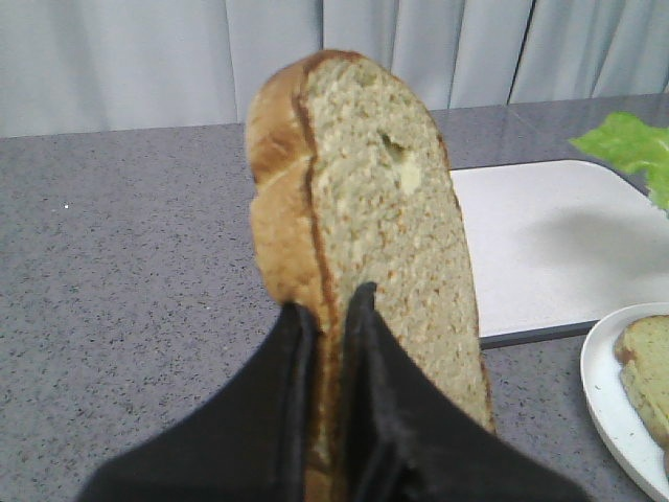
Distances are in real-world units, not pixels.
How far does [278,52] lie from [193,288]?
0.353m

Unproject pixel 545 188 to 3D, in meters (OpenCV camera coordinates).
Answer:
(0.222, -0.041, 0.545)

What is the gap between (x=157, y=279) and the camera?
0.424 metres

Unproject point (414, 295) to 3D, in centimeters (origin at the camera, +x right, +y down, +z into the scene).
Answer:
(2.3, 1.9, 14.7)

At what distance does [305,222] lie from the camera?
0.111 m

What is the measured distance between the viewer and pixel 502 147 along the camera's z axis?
2.103 ft

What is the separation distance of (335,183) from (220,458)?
0.073m

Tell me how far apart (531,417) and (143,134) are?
54.5 cm

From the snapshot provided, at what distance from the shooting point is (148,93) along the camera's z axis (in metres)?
0.646

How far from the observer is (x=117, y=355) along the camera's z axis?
35.9 cm

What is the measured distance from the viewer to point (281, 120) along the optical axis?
0.115 m

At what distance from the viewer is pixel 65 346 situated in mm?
364

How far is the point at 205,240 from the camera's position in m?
0.470

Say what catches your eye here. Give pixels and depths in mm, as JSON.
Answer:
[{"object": "lettuce", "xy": [632, 146], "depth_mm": 416}, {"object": "bread", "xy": [376, 200], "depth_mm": 136}]

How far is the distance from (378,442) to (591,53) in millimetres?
824

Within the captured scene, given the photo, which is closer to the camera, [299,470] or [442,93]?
[299,470]

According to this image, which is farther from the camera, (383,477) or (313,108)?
(313,108)

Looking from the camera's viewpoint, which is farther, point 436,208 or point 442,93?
point 442,93
